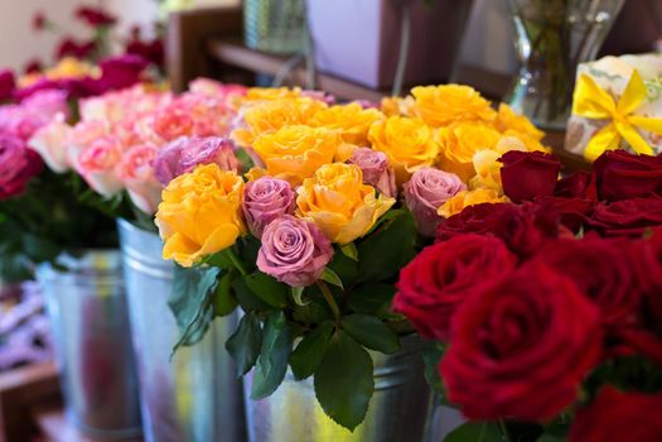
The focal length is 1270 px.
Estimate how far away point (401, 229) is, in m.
1.02
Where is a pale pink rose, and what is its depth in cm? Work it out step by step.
Location: (140, 177)
Edges: (134, 147), (149, 214)
Size in the image = sqrt((149 - 134)^2 + (214 - 147)^2) = 69 px
Actual size ≈ 6.5 cm
Depth = focal length * actual size / size in the image = 1270 * 6.5 / 69 = 119.6 cm
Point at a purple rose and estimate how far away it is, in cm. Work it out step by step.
Location: (294, 251)
Edges: (262, 239), (327, 263)
Size in the image = sqrt((327 - 262)^2 + (263 - 239)^2) = 69 px
Actual size ≈ 5.1 cm
Depth = focal length * actual size / size in the image = 1270 * 5.1 / 69 = 93.9 cm
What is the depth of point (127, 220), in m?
1.32
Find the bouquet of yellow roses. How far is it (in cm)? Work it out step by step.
Location: (327, 225)
Edges: (175, 346), (474, 92)
Size in the image = sqrt((474 - 175)^2 + (346 - 92)^2) = 392 px
Actual size ≈ 31.5 cm
Depth = focal length * actual size / size in the image = 1270 * 31.5 / 392 = 102.1 cm
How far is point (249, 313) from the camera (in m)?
1.06
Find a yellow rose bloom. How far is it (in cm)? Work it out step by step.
Location: (201, 214)
Edges: (173, 258), (227, 172)
Size in the image = sqrt((227 - 173)^2 + (258 - 172)^2) = 102 px
Actual size ≈ 7.8 cm
Depth = focal length * actual size / size in the image = 1270 * 7.8 / 102 = 97.1 cm
